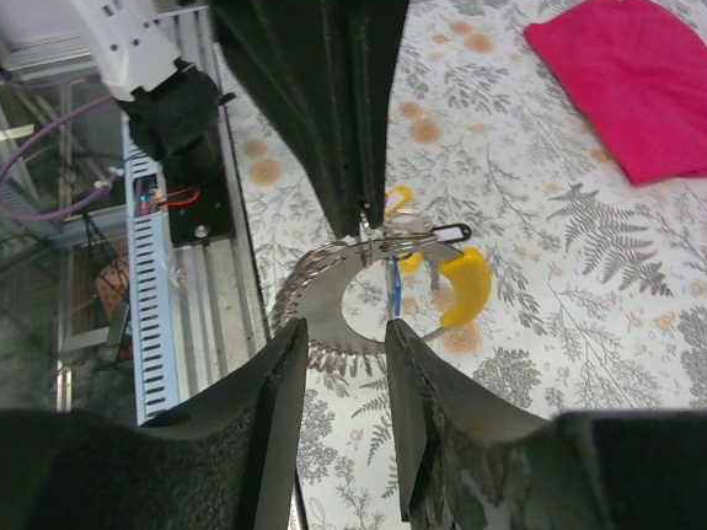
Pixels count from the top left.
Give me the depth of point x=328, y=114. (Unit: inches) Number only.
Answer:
5.1
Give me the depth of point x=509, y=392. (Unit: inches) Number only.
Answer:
17.6
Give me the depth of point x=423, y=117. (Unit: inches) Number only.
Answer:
23.8
